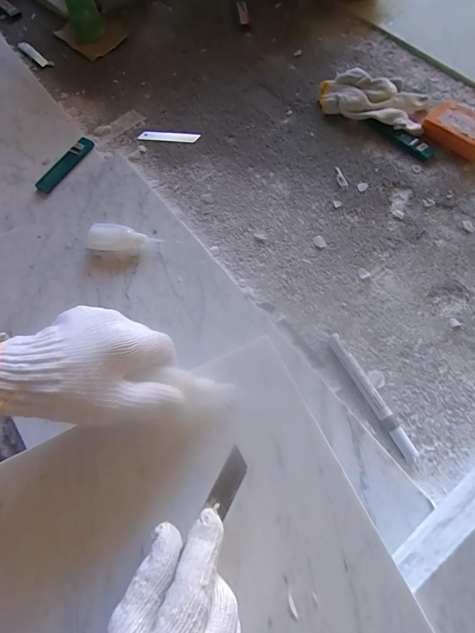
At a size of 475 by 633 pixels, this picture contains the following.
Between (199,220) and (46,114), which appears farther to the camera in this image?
(46,114)

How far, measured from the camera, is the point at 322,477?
32.5 cm

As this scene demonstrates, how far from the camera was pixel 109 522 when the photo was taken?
308 millimetres

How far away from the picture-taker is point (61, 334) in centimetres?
27.5

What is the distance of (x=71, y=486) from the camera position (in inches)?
12.43

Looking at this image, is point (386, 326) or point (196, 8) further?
point (196, 8)

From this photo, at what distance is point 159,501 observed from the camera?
0.31 metres

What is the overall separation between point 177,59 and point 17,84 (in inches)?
12.12

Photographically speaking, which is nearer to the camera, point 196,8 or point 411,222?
point 411,222

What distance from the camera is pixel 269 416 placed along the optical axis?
13.07 inches

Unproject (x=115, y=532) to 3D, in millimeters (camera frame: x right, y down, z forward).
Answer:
(-98, 165, 306)

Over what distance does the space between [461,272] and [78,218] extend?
0.53 m

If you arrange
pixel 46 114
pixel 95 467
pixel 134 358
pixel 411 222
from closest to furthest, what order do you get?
1. pixel 134 358
2. pixel 95 467
3. pixel 411 222
4. pixel 46 114

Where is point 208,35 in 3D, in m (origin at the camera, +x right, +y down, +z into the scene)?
(-0.056, -0.542, 0.624)

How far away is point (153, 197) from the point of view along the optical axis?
0.51m

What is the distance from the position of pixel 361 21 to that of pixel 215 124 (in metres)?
0.37

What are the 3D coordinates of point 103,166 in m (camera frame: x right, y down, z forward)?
(-0.214, -0.239, 0.531)

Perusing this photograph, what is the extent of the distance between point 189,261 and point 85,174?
0.746 ft

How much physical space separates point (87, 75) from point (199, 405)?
64.0 cm

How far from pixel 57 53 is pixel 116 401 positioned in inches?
30.00

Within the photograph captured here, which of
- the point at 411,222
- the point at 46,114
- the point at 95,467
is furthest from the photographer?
the point at 46,114

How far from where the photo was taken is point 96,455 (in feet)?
1.06

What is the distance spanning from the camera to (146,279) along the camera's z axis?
473mm
